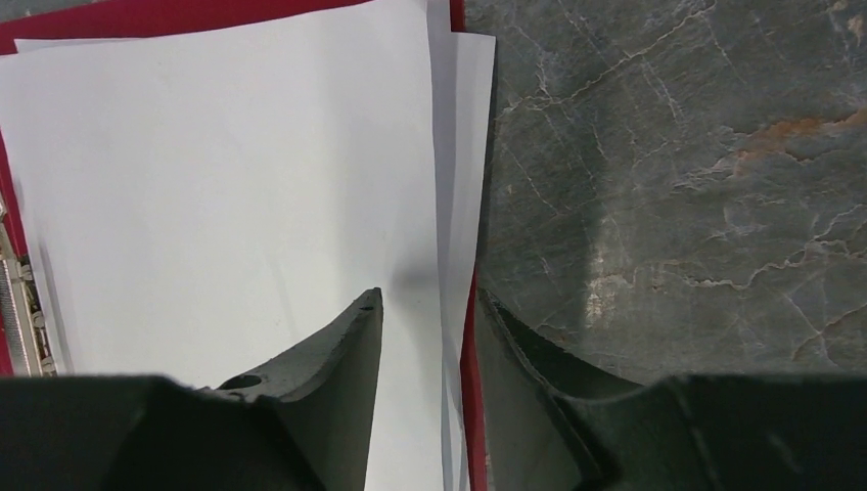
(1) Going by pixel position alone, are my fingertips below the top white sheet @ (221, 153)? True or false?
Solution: true
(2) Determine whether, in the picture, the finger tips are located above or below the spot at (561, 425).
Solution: above
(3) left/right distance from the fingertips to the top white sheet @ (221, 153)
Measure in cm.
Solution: left: 8.6
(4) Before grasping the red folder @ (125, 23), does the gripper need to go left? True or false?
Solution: true
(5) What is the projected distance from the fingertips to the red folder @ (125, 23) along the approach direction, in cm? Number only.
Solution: 10.8
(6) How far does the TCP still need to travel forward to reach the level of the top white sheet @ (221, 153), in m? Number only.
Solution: 0.063
